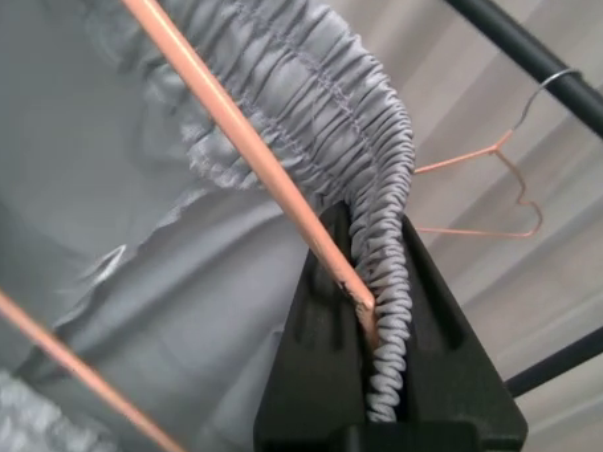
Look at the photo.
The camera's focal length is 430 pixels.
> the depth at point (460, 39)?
Estimated at 0.966 m.
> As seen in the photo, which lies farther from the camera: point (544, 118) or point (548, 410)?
point (548, 410)
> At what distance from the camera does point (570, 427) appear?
It's roughly 1.091 m from the lens.
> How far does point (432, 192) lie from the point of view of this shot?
1.109 m, roughly.
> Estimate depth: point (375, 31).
Around 1.062 m.
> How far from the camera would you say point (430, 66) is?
I'd estimate 1.021 m.
